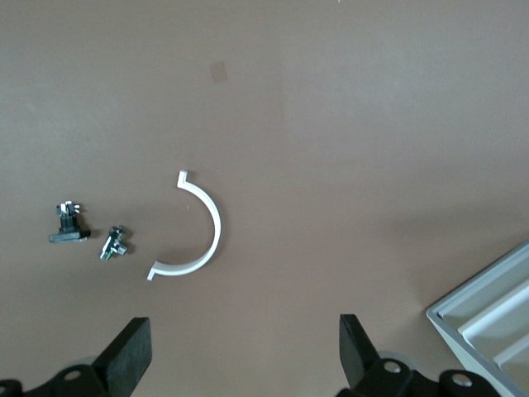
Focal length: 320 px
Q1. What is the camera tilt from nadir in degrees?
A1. 11°.

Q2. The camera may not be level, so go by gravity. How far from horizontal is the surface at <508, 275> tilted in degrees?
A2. 47°.

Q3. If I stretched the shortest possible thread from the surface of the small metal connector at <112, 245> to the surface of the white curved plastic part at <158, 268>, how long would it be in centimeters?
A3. 4.9 centimetres.

